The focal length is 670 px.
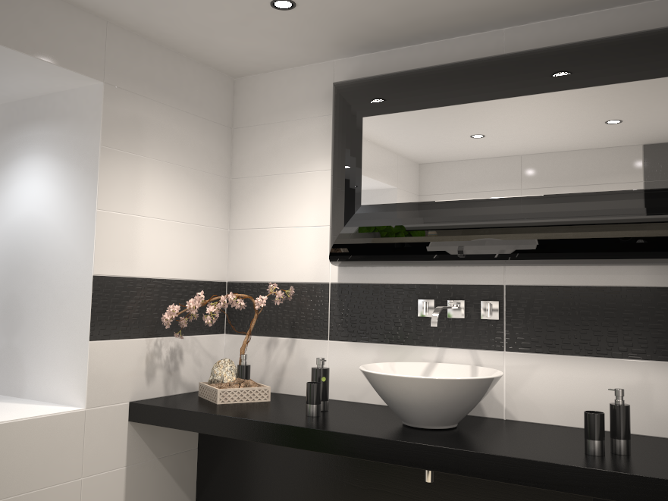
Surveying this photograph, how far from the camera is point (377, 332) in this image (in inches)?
124

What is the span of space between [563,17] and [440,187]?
894 millimetres

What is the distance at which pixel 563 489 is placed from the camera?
6.78 ft

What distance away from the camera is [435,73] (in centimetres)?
286

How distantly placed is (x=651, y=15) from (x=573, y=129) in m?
0.61

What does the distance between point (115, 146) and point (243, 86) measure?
954 millimetres

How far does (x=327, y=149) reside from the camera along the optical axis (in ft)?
11.0

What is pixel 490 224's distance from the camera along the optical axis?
2664 mm

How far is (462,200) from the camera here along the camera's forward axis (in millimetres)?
2714

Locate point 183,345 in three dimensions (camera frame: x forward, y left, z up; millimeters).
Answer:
(3311, 744, -467)

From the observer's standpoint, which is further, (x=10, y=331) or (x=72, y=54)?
(x=10, y=331)

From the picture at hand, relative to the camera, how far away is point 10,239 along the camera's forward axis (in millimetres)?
3141

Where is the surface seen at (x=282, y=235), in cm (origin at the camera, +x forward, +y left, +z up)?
(345, 27, 8)

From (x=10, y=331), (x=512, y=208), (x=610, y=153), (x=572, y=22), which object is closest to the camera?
(x=610, y=153)

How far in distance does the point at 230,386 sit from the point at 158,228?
32.1 inches

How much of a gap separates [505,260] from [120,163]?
172cm

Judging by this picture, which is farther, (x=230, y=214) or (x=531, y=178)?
(x=230, y=214)

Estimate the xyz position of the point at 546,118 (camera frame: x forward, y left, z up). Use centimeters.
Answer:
(256, -81, 50)

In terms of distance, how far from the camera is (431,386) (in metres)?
2.42

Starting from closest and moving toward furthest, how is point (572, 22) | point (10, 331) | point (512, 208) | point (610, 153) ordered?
point (610, 153) < point (512, 208) < point (572, 22) < point (10, 331)

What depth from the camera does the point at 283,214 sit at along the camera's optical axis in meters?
3.46

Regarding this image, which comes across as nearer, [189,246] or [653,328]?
[653,328]

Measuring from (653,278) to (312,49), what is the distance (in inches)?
71.9
